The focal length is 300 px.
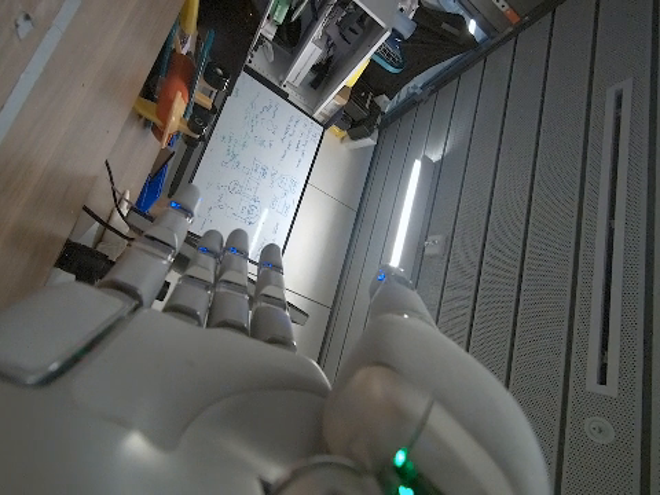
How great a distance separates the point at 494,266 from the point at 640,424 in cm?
69.2

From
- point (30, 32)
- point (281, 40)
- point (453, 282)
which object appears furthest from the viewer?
point (281, 40)

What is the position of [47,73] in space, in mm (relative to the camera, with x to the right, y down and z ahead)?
(-227, -129, 220)

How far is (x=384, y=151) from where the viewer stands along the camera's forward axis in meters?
2.693

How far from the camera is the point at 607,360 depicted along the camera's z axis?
1.141 meters

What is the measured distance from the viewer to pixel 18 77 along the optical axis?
0.189 m

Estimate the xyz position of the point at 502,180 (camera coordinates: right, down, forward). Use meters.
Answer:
(0.856, -0.310, 1.686)

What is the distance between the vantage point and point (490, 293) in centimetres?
154.6

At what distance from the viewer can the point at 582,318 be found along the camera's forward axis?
1235 mm

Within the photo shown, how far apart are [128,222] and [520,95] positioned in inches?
78.25

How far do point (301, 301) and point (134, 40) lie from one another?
83.52 inches

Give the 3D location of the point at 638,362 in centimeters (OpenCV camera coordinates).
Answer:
(95.3, 33.5, 108.7)

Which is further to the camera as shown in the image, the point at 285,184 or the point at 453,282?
the point at 285,184

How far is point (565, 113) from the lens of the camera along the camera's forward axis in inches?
60.53

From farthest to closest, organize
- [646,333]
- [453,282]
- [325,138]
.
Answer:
[325,138]
[453,282]
[646,333]

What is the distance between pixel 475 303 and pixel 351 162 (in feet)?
4.922

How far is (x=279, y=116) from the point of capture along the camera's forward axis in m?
2.084

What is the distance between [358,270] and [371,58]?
1.338 m

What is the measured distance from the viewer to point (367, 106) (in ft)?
7.639

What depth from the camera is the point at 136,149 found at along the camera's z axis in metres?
0.738

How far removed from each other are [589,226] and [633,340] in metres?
0.409

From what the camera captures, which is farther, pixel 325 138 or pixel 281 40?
pixel 325 138
